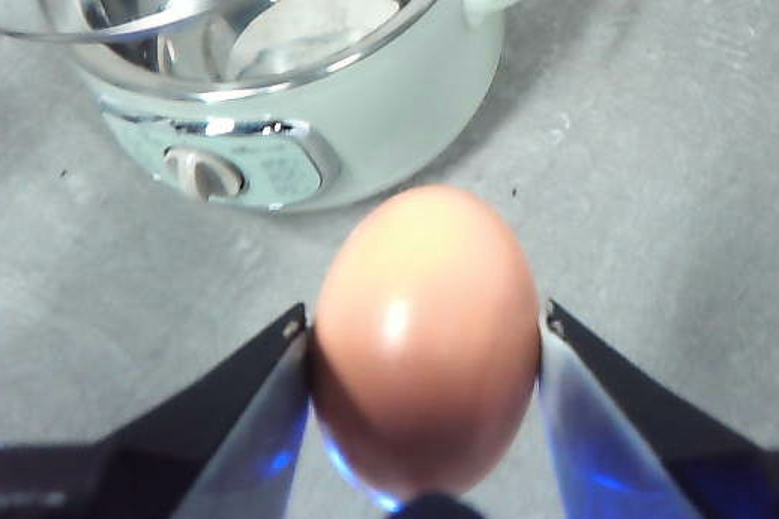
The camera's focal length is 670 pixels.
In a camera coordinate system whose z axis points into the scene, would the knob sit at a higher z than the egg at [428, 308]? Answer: yes
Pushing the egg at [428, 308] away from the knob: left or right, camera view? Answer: right
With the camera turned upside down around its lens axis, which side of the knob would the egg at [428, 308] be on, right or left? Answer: left
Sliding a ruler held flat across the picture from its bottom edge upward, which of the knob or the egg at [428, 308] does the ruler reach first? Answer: the egg
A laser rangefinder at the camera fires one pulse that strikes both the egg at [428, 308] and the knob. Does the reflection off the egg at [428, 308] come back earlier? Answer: yes
